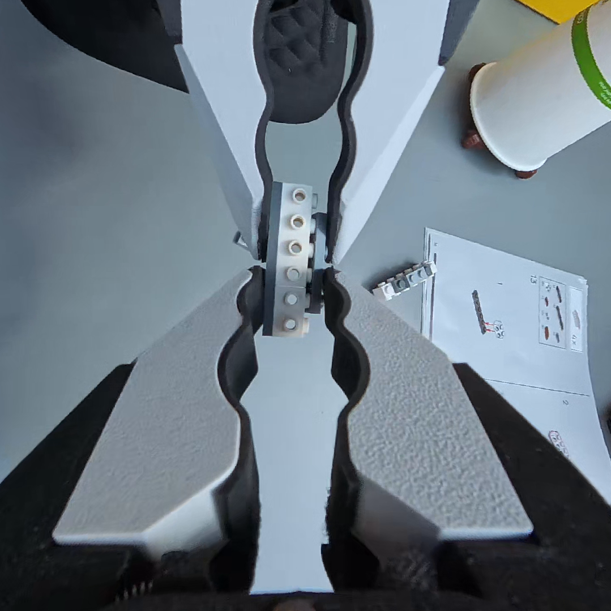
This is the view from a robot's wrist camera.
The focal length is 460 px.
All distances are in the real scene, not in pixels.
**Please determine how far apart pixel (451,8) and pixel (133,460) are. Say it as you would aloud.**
thirteen centimetres

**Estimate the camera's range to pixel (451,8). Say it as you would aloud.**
twelve centimetres

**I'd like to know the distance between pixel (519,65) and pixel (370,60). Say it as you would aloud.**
twenty-five centimetres

